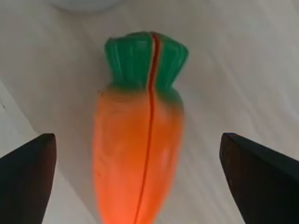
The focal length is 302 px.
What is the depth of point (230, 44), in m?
0.147
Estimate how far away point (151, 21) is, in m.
0.145
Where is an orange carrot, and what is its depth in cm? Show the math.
Position in the image: (138, 158)
Endpoints: (93, 135), (181, 142)
Size in pixels = √((181 − 93)² + (142 − 135)²) = 88 px
Real size ≈ 3.5 cm
Depth = focal length × real size ÷ size in pixels = 302 × 3.5 ÷ 88 = 12.0 cm
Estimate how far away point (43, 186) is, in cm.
9.3
